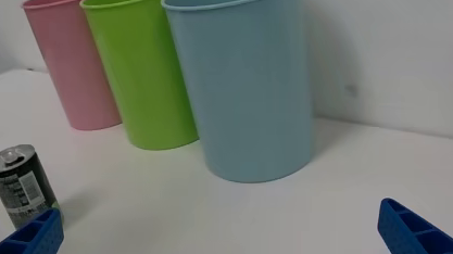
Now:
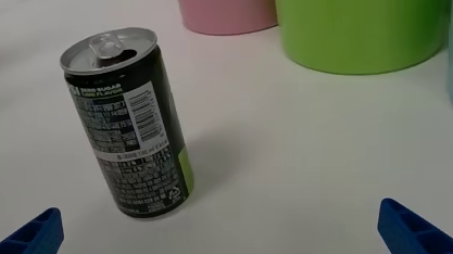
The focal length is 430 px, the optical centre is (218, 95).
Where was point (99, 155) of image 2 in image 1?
[8, 211]
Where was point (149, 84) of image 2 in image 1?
[31, 172]
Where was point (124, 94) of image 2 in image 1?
[19, 178]
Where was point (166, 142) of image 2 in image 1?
[43, 199]
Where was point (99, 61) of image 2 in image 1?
[6, 164]
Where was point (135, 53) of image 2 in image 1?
[23, 158]
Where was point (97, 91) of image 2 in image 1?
[5, 179]
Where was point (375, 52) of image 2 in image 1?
[170, 136]
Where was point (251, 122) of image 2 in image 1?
[100, 184]
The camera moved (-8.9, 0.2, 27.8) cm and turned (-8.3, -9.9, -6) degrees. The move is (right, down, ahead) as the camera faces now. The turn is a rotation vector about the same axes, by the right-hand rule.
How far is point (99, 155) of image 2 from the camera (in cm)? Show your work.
In image 1: (8, 211)
Lens distortion: small
With the camera's turn undone = (8, 211) rotated by (8.3, 9.9, 6) degrees = (91, 124)
Parallax in y = 124 − 155 = -31 px
Pixels from centre = 124 − 95 = 29 px
Depth = (focal length × move down − pixels from centre × move ahead) ÷ parallax = (430 × 0.2 − 29 × 27.8) ÷ (-31) = (86 − 806.2) ÷ (-31) = -720.2 ÷ (-31) = 23.2 cm
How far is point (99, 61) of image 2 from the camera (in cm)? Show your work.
In image 1: (6, 164)
Lens distortion: small
With the camera's turn undone = (6, 164) rotated by (8.3, 9.9, 6) degrees = (91, 82)
Parallax in y = 82 − 61 = 21 px
Pixels from centre = 82 − 95 = -13 px
Depth = (focal length × move down − pixels from centre × move ahead) ÷ parallax = (430 × 0.2 − (-13) × 27.8) ÷ 21 = (86 − (-361.4)) ÷ 21 = 447.4 ÷ 21 = 21.3 cm
